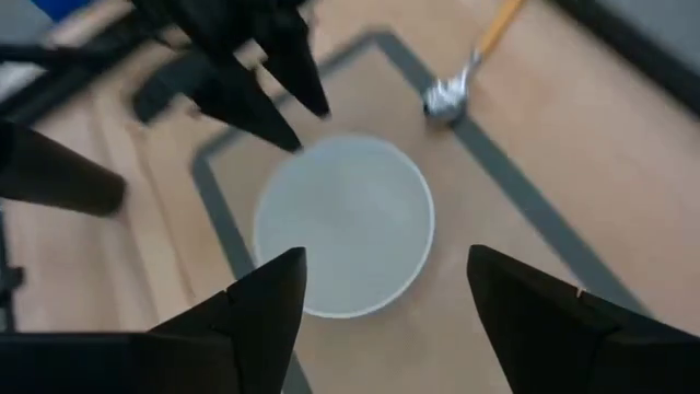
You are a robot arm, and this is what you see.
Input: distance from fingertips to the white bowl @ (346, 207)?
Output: 9.1in
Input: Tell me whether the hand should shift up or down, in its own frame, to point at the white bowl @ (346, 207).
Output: down
